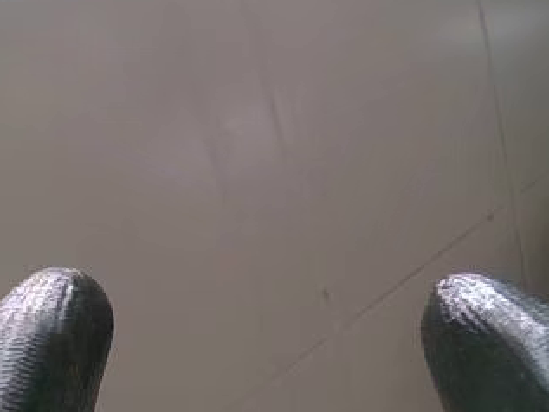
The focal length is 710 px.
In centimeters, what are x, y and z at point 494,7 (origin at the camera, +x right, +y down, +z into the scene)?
(15.1, -13.7, 50.7)

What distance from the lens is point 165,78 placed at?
340mm

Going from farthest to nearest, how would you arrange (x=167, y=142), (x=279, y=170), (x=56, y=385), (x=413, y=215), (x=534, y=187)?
(x=534, y=187)
(x=413, y=215)
(x=279, y=170)
(x=167, y=142)
(x=56, y=385)

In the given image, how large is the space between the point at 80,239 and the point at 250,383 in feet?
0.451

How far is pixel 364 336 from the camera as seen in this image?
45.7 centimetres

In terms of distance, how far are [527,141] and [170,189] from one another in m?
0.320

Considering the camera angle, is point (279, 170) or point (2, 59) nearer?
point (2, 59)

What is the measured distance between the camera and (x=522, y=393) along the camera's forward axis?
0.077m

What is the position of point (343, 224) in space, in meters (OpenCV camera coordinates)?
(0.041, 0.012, 0.431)

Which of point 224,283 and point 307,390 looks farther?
point 307,390

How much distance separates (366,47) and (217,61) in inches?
4.32

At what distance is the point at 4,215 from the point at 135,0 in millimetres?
115

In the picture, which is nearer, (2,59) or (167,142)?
(2,59)

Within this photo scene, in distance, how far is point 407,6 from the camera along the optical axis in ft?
1.466

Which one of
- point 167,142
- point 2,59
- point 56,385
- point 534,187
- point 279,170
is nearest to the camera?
point 56,385

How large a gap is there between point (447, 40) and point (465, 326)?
0.413 metres

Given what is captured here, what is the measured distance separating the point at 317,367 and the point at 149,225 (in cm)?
15.3

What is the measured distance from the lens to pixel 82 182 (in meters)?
0.318

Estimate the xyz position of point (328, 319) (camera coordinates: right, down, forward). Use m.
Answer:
(0.032, 0.070, 0.433)

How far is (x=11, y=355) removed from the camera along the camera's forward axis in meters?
0.073

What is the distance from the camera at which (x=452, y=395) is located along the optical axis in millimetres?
95

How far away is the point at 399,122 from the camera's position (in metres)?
0.454

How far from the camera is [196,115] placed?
35.3 cm
